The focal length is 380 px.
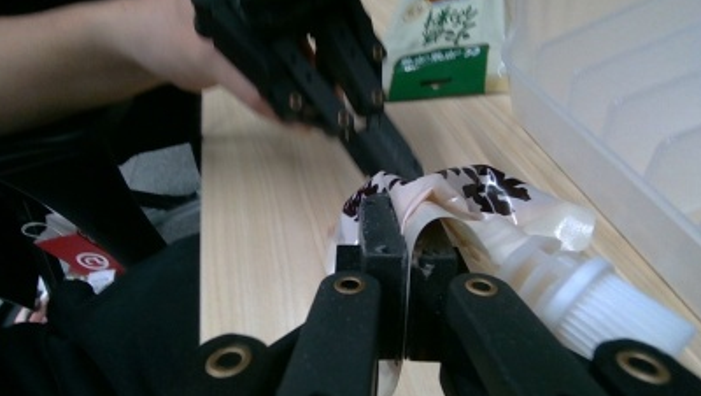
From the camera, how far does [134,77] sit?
260 mm

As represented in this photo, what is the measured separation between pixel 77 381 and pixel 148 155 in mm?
1451

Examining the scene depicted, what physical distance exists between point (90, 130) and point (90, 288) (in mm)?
139

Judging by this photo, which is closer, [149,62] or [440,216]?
[440,216]

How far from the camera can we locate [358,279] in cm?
7.2

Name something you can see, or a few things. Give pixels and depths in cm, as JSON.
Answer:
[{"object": "pouch", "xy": [474, 193], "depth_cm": 11.1}, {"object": "white screw cap", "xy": [598, 309], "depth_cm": 7.6}, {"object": "green snack packet", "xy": [444, 37], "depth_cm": 31.0}]

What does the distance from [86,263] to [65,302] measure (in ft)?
2.988

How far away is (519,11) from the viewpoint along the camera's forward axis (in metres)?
0.204

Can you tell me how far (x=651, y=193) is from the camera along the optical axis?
135 millimetres

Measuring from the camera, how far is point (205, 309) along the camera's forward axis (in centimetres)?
22.8

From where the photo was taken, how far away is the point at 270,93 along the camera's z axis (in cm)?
16.9

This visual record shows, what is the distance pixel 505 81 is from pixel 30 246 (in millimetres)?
1282

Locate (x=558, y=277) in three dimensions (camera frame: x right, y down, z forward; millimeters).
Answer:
(46, 18, 83)

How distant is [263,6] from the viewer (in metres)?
0.164

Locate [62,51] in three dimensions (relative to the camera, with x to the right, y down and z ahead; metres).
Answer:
(-0.188, -0.096, 0.248)

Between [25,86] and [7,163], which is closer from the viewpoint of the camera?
[25,86]

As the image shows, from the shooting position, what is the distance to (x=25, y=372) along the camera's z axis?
10.55 inches

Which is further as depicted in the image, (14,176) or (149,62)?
(14,176)
